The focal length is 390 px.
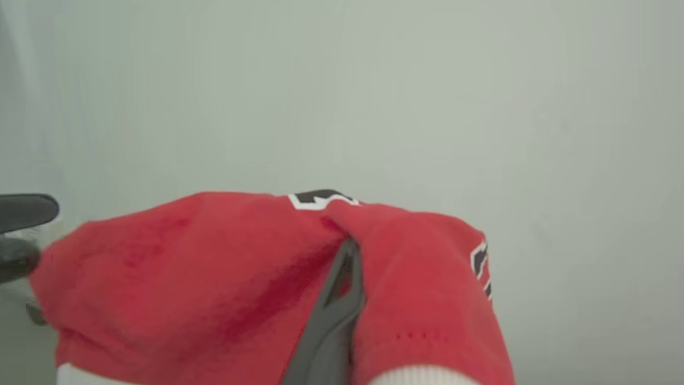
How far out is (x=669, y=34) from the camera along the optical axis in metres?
0.375

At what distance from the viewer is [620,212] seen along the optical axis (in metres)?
0.430

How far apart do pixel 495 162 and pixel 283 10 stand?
0.353m

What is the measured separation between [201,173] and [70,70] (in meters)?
0.327

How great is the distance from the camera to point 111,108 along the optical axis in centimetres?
72.2

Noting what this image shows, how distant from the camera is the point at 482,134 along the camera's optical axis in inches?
18.83

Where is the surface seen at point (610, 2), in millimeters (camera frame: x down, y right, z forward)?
(-203, 284, 391)

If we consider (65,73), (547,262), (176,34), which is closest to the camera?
(547,262)

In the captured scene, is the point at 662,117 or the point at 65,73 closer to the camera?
the point at 662,117

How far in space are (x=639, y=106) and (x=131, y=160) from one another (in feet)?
2.563

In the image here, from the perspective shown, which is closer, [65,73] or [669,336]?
[669,336]

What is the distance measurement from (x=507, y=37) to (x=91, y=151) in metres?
0.745

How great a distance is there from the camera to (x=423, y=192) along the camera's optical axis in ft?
1.729

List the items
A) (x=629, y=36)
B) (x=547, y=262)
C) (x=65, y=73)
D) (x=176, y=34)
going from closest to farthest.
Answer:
(x=629, y=36)
(x=547, y=262)
(x=176, y=34)
(x=65, y=73)

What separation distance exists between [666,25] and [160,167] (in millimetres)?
746

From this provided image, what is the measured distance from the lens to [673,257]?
41.2 cm

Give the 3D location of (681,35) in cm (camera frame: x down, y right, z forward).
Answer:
(-16.5, 35.2, 37.1)

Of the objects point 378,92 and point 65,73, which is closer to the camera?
point 378,92

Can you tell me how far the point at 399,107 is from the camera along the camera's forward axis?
0.513 meters

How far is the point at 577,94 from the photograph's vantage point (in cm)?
42.4

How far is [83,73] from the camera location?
2.392ft

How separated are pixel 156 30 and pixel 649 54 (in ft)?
2.232

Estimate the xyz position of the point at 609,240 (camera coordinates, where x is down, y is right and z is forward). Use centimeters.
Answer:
(5.8, 33.0, 44.0)
